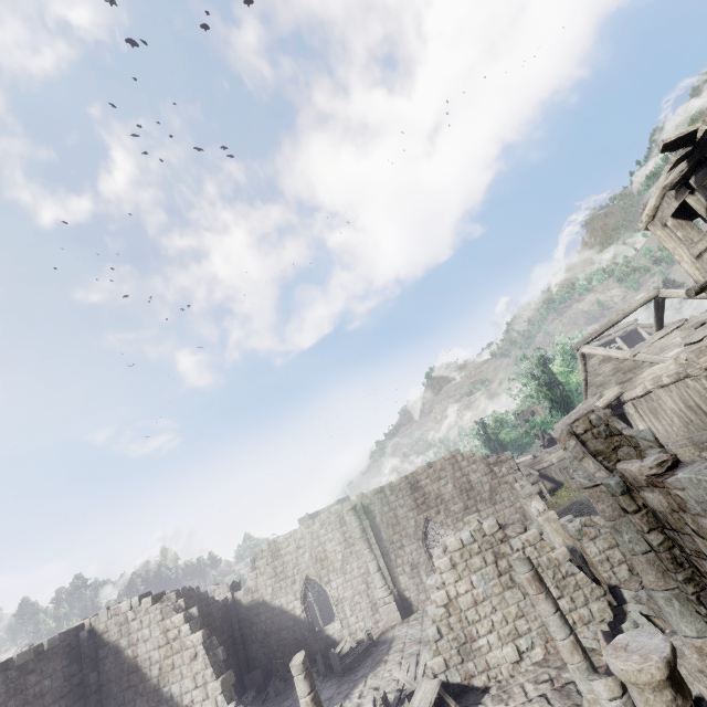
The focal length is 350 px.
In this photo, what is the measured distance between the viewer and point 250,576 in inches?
897

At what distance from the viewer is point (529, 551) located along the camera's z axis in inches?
468

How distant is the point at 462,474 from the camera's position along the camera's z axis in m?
21.8

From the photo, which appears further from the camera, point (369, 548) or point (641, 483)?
point (369, 548)

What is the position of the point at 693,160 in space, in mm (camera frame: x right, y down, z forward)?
(8498, -4823, 8844)

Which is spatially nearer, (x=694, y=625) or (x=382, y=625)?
(x=694, y=625)

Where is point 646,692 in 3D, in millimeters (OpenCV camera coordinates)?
(2637, 3044, 3178)

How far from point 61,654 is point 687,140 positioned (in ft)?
84.1

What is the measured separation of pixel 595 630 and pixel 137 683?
16.3 meters

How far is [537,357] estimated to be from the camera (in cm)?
3078

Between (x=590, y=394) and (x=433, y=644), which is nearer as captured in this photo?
(x=433, y=644)

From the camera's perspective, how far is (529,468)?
32.3 meters

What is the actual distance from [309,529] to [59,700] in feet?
42.0

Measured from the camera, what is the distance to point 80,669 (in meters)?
13.6

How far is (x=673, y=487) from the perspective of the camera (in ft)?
18.9

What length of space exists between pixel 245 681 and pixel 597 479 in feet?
74.6

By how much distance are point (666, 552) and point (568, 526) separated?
596 cm

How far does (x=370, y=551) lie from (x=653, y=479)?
60.2 feet

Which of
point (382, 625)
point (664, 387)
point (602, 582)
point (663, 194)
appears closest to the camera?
point (663, 194)

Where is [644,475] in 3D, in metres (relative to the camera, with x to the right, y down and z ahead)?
(5.33, 2.24, 6.48)

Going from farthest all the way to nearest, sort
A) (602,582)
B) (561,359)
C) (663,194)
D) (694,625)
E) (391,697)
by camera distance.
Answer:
(561,359)
(391,697)
(602,582)
(663,194)
(694,625)

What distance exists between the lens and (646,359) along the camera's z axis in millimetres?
14797

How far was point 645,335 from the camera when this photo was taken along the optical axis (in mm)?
34312
